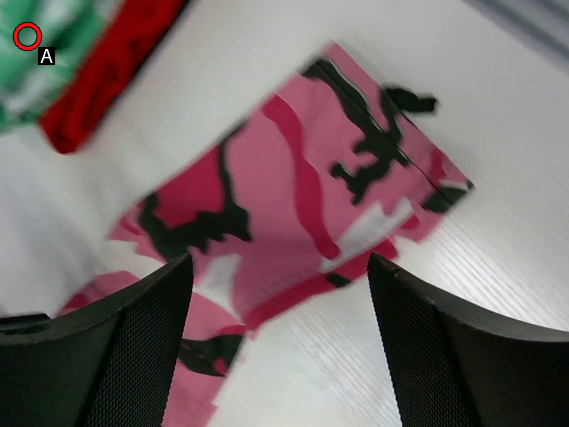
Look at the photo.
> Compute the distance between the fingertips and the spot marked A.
309 mm from the fingertips.
